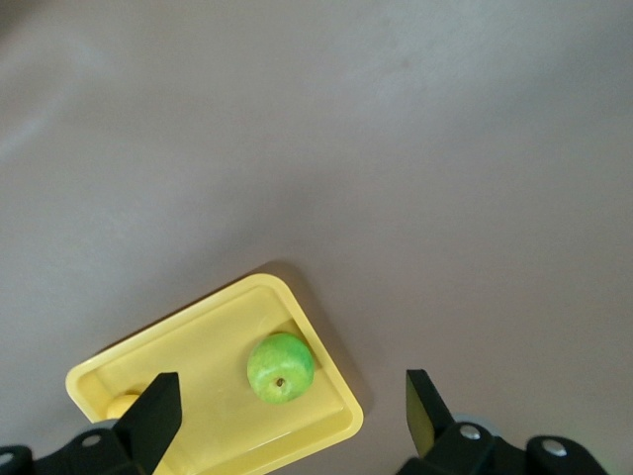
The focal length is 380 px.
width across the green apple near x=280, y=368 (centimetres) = 8.0
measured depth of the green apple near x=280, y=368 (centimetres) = 44.6
